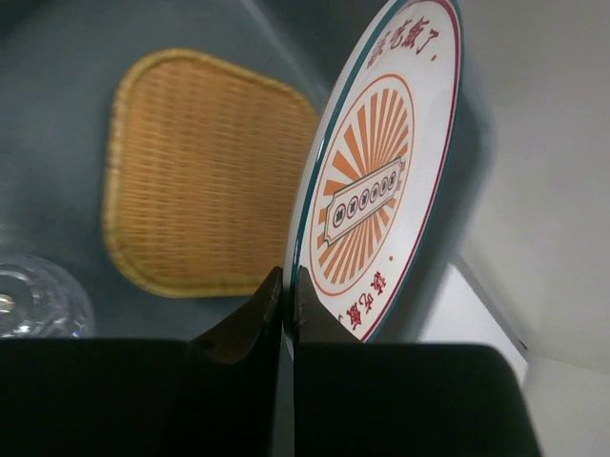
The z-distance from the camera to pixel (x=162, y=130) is 0.29 metres.
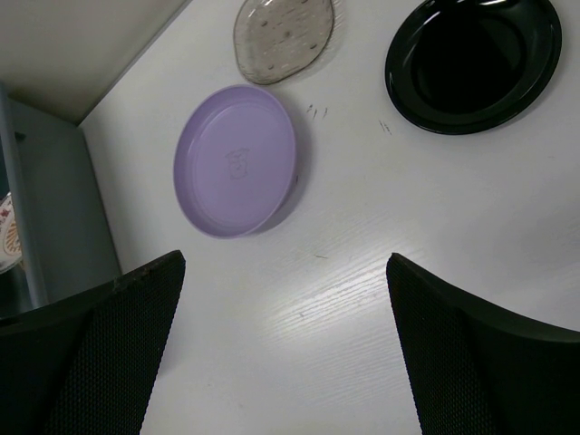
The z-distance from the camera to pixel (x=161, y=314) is 0.13 metres.
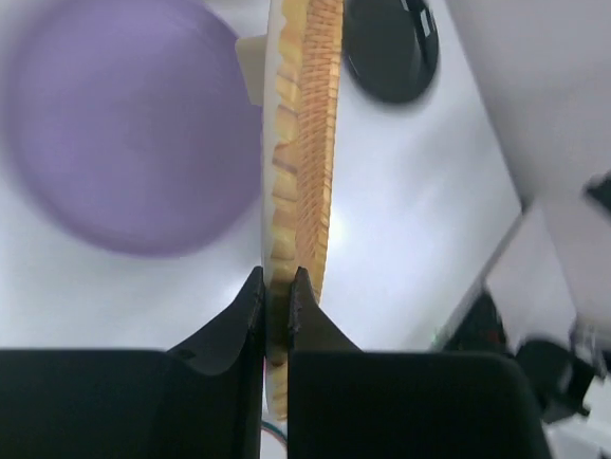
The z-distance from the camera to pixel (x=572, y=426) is 0.42 metres.
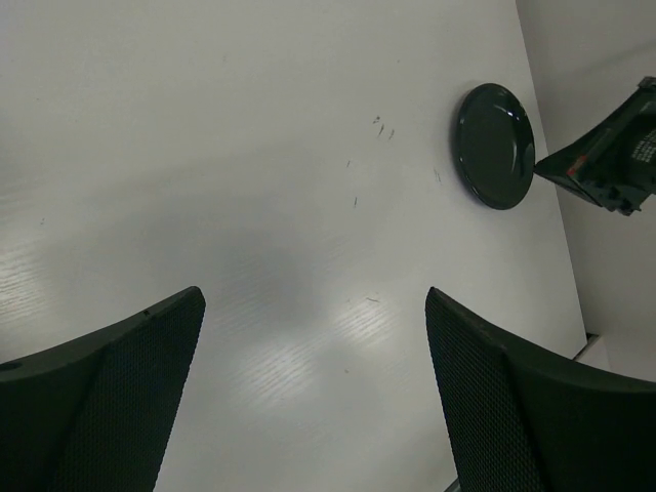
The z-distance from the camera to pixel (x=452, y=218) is 0.46 metres.
